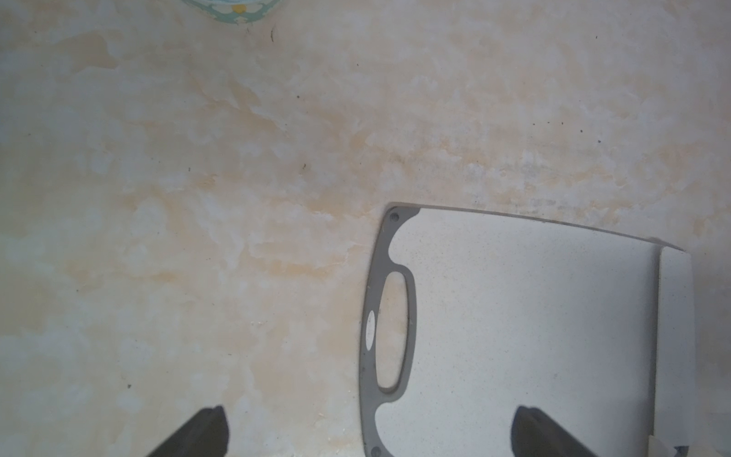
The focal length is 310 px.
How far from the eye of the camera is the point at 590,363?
29.0 centimetres

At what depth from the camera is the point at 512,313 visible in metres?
0.277

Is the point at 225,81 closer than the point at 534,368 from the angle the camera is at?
Yes

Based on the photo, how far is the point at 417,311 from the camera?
0.257 m

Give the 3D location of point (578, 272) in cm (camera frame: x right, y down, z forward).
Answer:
(20.2, 3.9, 29.7)

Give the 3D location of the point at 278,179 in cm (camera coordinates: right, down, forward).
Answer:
(-6.9, -3.6, 24.2)

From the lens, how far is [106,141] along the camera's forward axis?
8.50 inches

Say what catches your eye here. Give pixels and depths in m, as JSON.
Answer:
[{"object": "bowl", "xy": [243, 8], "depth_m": 0.208}]

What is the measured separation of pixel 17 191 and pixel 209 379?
176mm

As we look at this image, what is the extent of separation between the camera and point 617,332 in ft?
0.988

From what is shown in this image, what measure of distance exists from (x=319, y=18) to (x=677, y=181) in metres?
0.398

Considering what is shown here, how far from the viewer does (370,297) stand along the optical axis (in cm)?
24.8

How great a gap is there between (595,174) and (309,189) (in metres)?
0.283

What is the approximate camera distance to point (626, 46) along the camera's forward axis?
1.122 ft

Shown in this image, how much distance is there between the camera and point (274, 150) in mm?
243

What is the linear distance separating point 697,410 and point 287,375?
1.346 ft

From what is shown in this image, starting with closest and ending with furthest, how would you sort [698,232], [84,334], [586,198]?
[84,334]
[586,198]
[698,232]

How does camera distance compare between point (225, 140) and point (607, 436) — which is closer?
point (225, 140)
